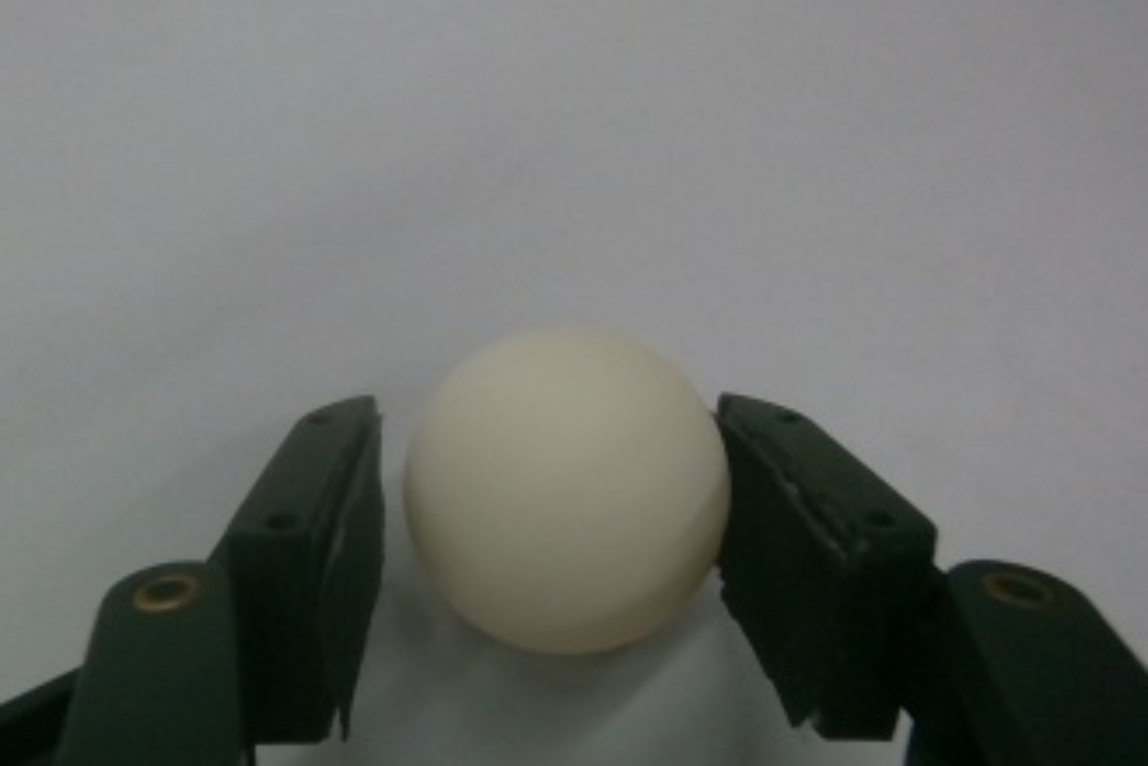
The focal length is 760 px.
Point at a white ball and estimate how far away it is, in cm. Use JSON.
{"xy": [568, 470], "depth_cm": 7.0}
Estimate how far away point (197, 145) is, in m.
0.150
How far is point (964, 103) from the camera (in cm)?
17.0
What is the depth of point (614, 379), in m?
0.077
